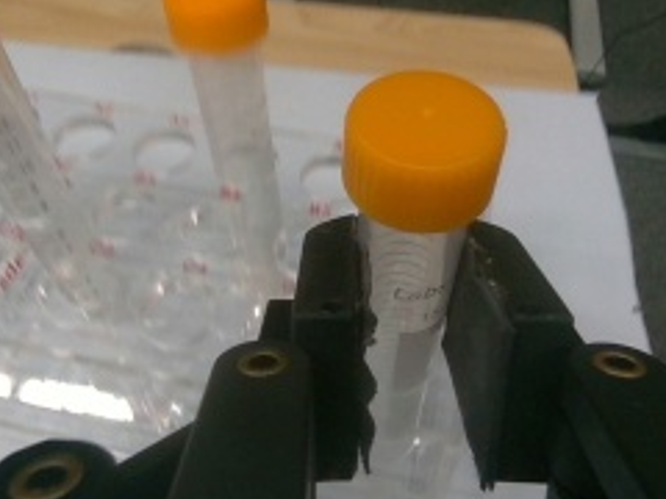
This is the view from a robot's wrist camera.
the orange cap at (425, 123) breadth: 1.6 cm.
